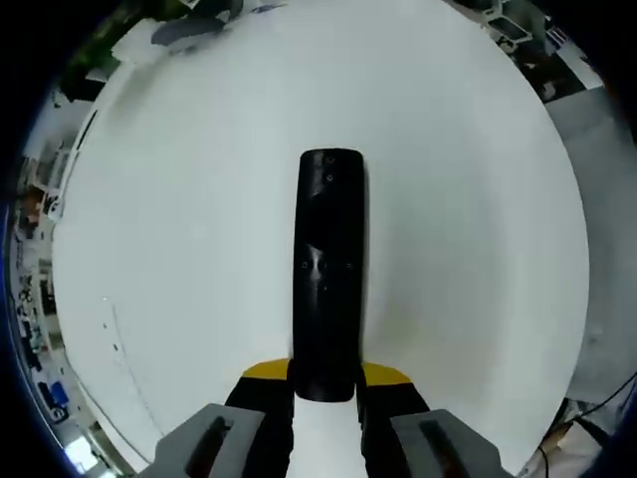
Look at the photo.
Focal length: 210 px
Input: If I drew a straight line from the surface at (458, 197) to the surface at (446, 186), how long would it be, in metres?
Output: Approx. 0.011 m
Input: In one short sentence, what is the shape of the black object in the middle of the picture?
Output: It is long and narrow with rounded ends.
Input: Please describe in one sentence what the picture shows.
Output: A wide-angle view shows a gripper with yellow-marked fingers positioned around one end of a long black object on a white surface, with a cluttered room visible around the edges.
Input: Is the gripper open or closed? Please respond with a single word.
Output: Open
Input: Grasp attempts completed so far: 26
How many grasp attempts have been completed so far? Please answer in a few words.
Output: 26 grasp attempts
